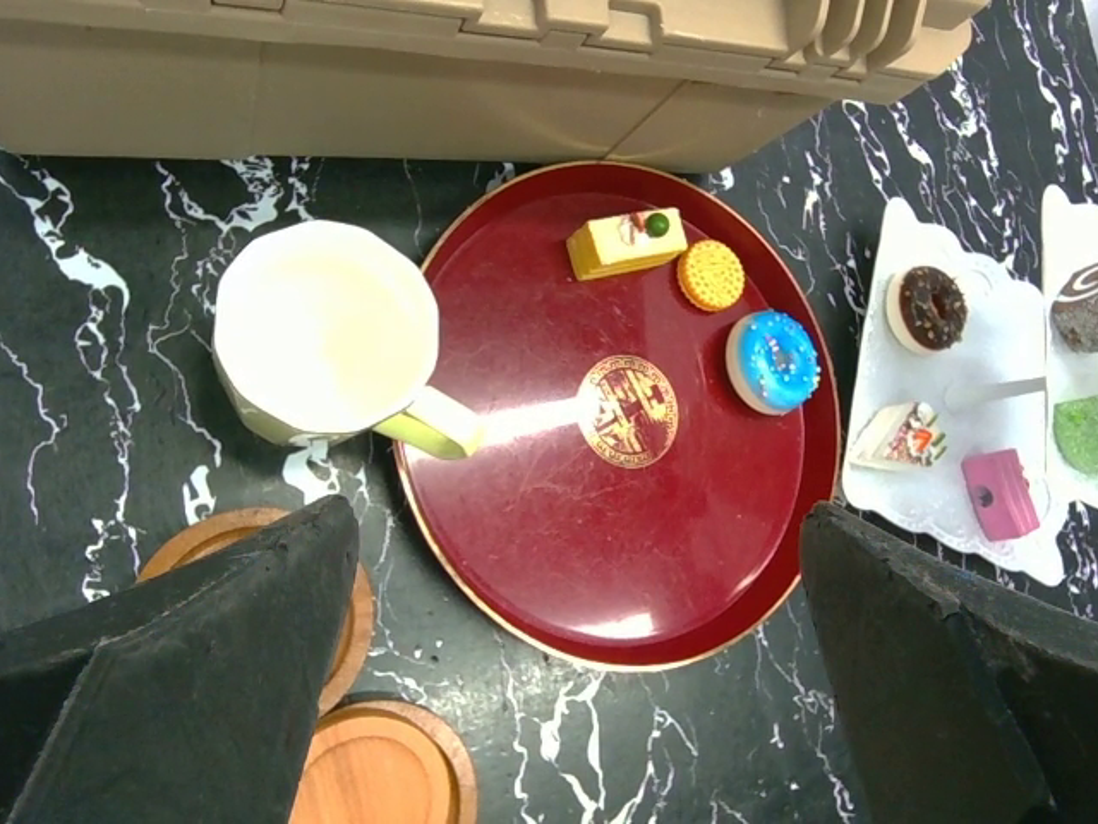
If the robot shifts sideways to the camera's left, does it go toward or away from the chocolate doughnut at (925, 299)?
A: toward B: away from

B

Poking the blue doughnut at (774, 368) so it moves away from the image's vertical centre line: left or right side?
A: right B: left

B

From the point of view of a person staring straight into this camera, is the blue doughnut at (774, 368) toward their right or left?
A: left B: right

A

